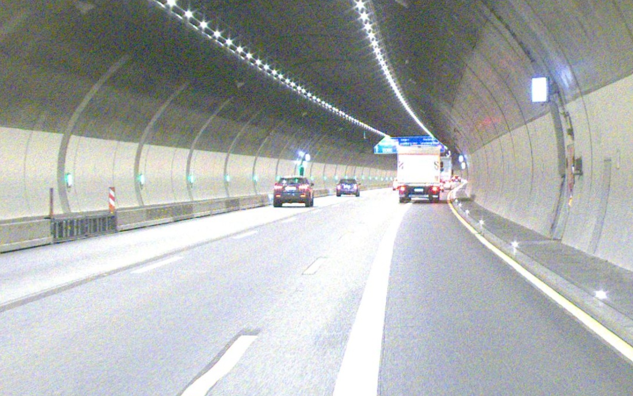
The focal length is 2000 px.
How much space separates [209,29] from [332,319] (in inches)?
2326

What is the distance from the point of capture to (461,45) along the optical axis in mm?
70010

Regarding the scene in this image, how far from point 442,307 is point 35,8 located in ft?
111

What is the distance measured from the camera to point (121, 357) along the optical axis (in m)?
16.5

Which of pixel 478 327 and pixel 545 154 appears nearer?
pixel 478 327

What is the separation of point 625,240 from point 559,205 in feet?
65.0

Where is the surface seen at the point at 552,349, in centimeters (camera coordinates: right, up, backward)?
(213, -135, -1796)

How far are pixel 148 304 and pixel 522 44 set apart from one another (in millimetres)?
28111

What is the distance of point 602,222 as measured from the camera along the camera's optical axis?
38.5 metres

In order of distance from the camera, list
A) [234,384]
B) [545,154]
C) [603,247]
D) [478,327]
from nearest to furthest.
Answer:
1. [234,384]
2. [478,327]
3. [603,247]
4. [545,154]

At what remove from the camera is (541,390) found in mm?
14748

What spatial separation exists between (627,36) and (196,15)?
139 ft

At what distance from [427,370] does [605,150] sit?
969 inches

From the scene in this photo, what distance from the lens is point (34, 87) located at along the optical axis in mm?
63581

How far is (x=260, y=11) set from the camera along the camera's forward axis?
7937cm

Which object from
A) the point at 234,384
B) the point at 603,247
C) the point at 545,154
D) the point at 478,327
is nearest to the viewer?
the point at 234,384

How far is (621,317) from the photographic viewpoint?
20.9 meters

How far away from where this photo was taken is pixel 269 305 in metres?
23.4

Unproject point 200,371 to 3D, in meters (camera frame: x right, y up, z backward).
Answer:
(-0.89, -1.33, -15.48)

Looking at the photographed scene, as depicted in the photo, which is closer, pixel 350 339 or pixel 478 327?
pixel 350 339

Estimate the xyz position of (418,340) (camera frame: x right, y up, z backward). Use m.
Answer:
(0.95, -1.33, -18.75)

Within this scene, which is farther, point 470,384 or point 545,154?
point 545,154

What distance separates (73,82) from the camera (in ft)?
226
